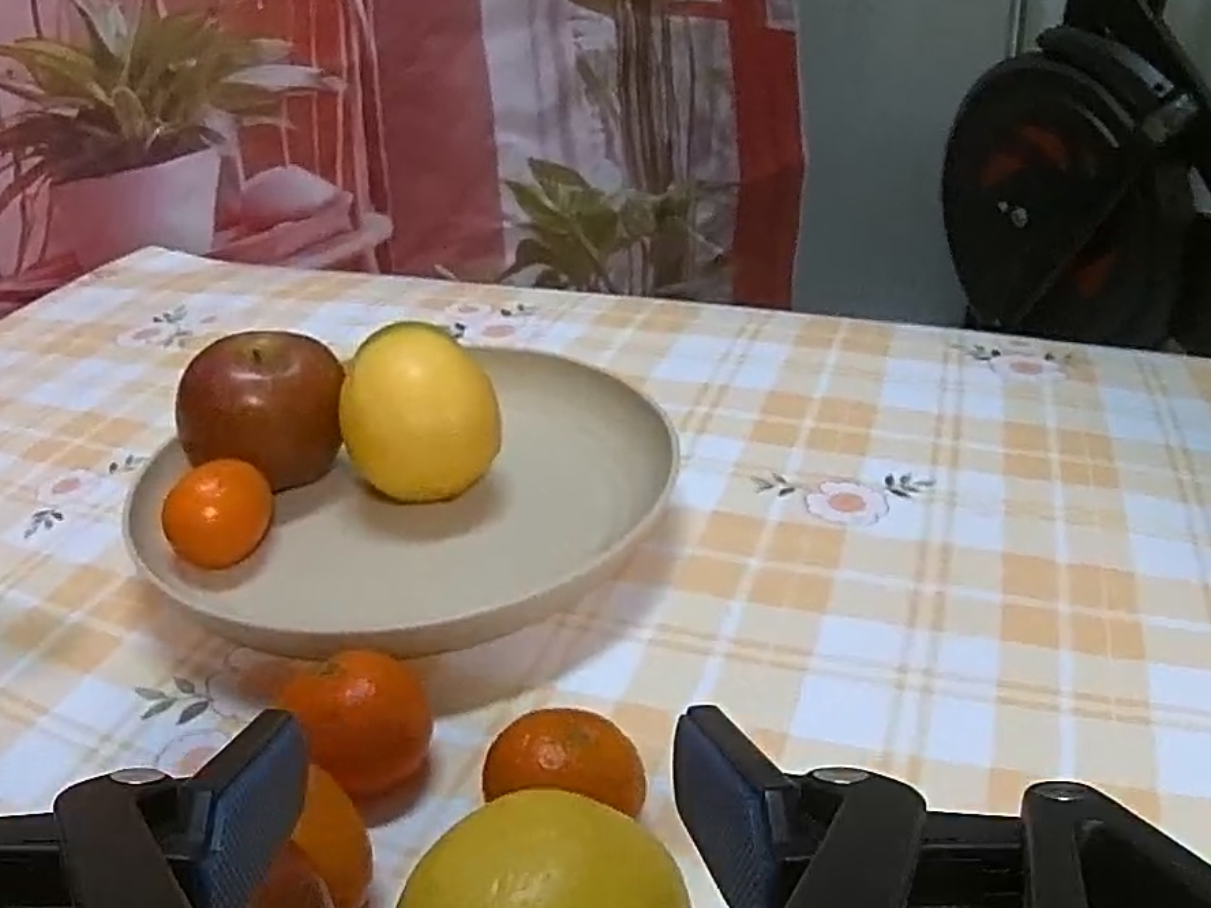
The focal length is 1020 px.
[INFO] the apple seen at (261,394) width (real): 6 cm
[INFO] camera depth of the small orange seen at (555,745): 23 cm
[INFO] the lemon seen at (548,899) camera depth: 16 cm
